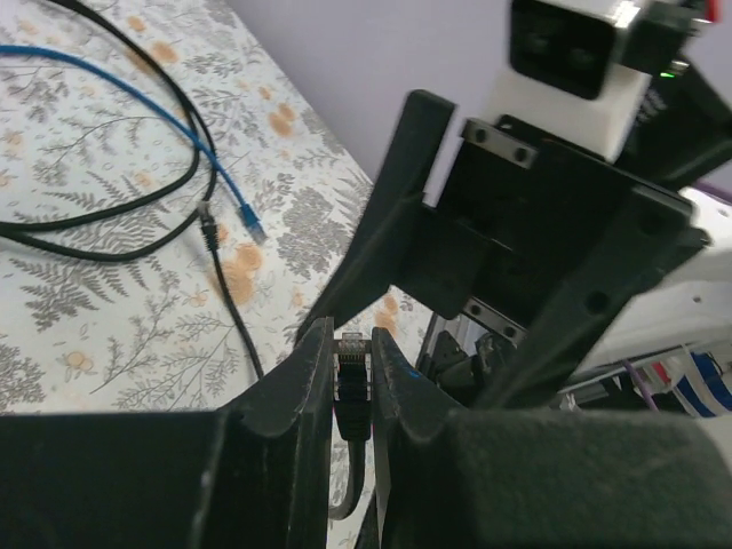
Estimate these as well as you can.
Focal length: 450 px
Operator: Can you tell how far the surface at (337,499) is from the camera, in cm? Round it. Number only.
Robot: 39
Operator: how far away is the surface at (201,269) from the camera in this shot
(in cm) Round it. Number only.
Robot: 40
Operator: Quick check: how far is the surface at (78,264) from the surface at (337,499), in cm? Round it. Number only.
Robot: 29
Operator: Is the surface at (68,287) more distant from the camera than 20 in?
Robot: nope
